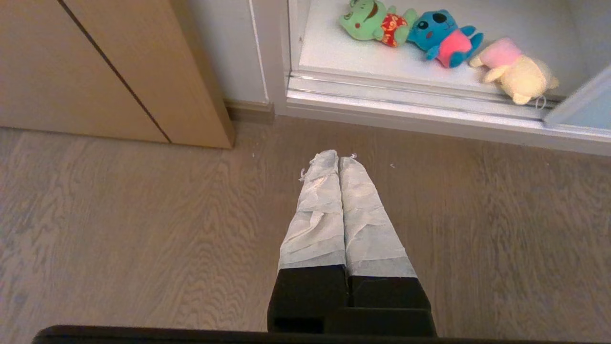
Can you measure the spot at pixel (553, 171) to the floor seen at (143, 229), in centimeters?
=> They're about 107.5 cm apart.
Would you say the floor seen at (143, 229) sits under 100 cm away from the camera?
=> yes
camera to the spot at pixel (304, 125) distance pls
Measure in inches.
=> 34.4 in.
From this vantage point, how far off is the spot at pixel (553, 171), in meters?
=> Approximately 0.827 m.
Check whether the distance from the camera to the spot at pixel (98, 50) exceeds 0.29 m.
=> yes
